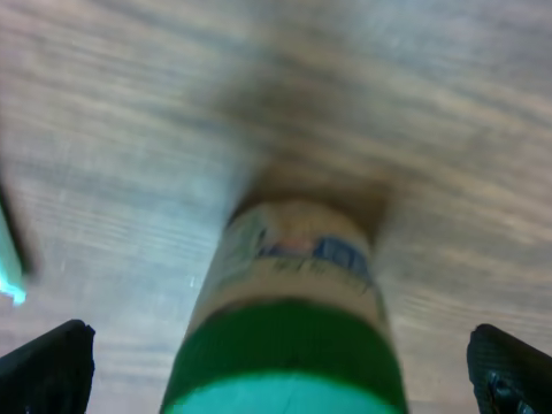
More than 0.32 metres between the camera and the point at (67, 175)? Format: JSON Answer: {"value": false}
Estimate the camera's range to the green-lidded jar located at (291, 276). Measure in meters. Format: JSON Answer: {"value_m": 0.11}
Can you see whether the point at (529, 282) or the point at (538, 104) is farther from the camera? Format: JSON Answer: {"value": "point at (529, 282)"}
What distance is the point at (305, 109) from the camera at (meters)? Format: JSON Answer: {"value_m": 0.13}
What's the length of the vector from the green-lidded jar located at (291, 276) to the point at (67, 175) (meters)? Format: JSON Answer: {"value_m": 0.11}
